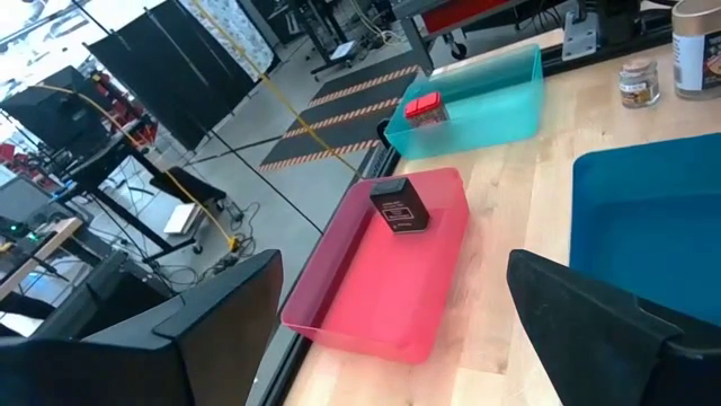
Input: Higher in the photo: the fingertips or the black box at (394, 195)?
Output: The black box at (394, 195).
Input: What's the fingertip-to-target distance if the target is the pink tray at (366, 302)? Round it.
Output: 0.40 m.
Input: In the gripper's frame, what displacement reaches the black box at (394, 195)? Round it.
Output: Right 0.03 m / down 0.10 m / forward 0.38 m.
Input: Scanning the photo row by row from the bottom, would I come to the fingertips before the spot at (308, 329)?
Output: No.
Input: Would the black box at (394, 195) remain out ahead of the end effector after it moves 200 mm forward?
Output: Yes.
